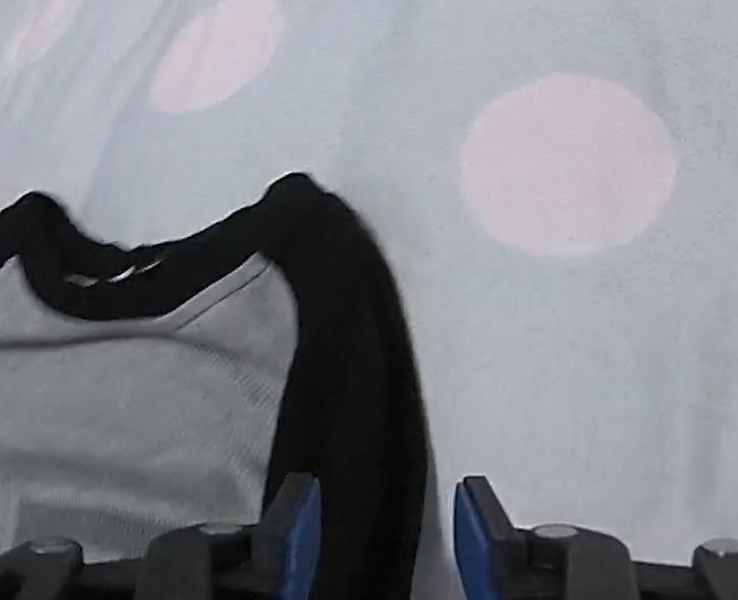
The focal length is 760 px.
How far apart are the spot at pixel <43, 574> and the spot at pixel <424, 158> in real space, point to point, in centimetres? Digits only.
20.9

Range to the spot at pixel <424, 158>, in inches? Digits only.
10.4

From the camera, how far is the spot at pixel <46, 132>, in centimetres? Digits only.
38.3

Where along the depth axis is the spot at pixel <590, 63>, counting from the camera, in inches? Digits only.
9.8

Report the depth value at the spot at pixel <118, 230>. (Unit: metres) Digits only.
0.324

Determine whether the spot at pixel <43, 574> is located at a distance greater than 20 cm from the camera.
No.

